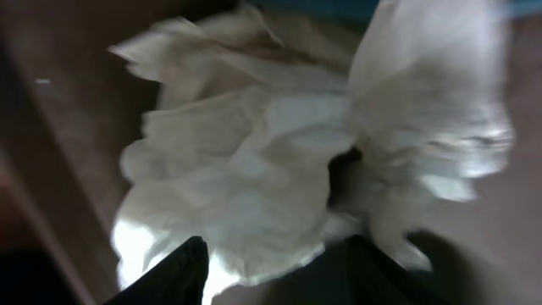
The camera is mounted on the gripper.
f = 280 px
The 3D distance between point 155,228 and point 339,193 comes to 6.8 cm.
The depth at point 232,228 is 9.4 cm.
Along the optical axis, point 102,153 is offset behind point 210,40 by 2.2 cm.
The distance between the camera and point 426,276 comes out to 11.6 cm.
The z-distance from the camera to point 339,193 is 9.9 cm.
The image puts point 155,228 at a depth of 10.0 cm.
Point 199,64 has a depth from the camera of 9.3 cm.
The real-world distance between point 199,64 and point 102,153 is approximately 5.9 cm.
